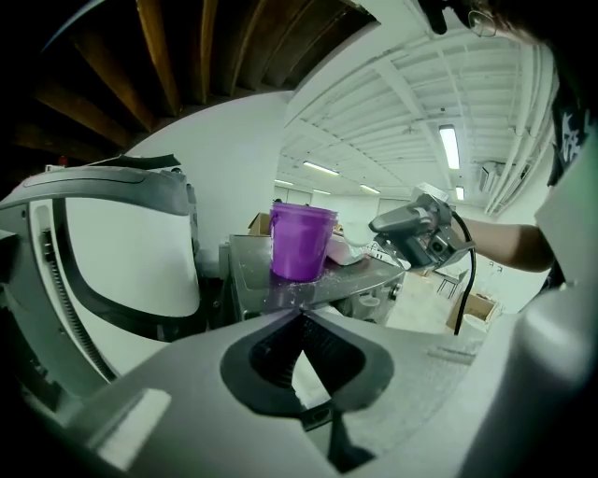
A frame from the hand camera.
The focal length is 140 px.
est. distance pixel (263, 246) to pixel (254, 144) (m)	1.42
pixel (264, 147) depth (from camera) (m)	1.45
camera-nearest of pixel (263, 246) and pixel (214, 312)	pixel (263, 246)
